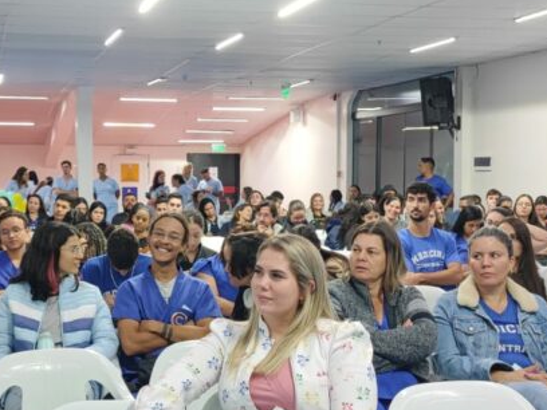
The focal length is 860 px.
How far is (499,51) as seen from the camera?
1131 centimetres

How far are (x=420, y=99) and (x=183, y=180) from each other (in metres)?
4.06

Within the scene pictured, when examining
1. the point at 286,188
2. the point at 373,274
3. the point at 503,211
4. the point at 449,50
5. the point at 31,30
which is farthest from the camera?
the point at 286,188

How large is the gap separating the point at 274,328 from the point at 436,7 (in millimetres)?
6355

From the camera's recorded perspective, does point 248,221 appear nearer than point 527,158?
Yes

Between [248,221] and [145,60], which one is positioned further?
[145,60]

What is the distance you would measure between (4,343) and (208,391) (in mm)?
1289

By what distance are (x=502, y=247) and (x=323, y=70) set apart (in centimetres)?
973

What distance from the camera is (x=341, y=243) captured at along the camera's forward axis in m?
7.90

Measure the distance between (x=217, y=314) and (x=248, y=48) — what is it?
713cm

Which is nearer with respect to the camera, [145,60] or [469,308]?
[469,308]

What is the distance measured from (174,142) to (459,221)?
15403 mm

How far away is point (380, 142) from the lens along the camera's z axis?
50.8 feet

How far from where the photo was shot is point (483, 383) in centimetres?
271

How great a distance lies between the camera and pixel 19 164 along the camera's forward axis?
68.6 ft

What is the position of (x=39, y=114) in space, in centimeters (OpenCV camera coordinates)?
(-495, -192, 1784)

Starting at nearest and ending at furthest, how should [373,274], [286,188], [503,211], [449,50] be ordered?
[373,274], [503,211], [449,50], [286,188]

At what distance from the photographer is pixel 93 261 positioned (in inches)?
187

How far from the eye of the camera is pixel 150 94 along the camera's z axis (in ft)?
50.9

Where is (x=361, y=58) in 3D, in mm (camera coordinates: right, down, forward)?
(1143, -1944, 11681)

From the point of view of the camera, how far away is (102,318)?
146 inches

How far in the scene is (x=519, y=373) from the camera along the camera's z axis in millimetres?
3223

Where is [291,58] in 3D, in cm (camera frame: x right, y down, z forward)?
(22, -194, 1153)
